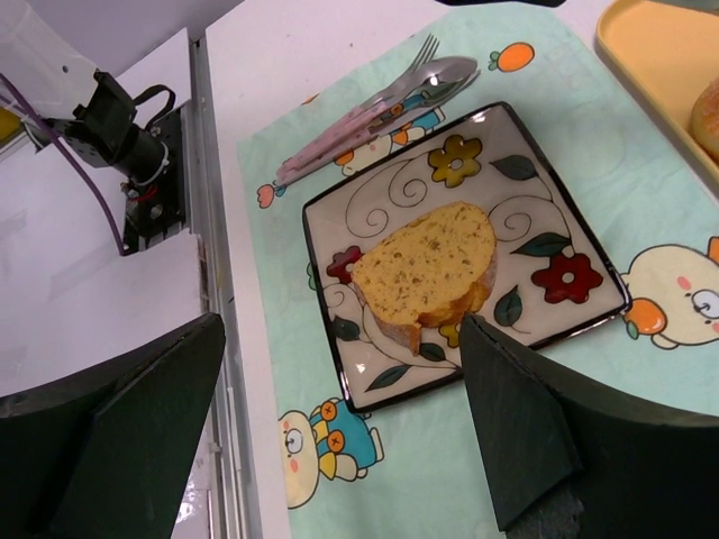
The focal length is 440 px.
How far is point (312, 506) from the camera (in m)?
0.33
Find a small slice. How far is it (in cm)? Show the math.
Location: (428, 275)
Edge pixels: (374, 316), (492, 230)
Size in the image = √((492 - 374)² + (316 - 230)²) = 146 px
Real size ≈ 10.7 cm
Depth = focal length · real size / size in the image = 440 · 10.7 / 146 = 32.2 cm
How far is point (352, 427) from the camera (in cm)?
34.3
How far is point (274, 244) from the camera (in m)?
0.46
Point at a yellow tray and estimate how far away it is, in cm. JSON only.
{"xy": [663, 45], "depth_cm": 34.7}
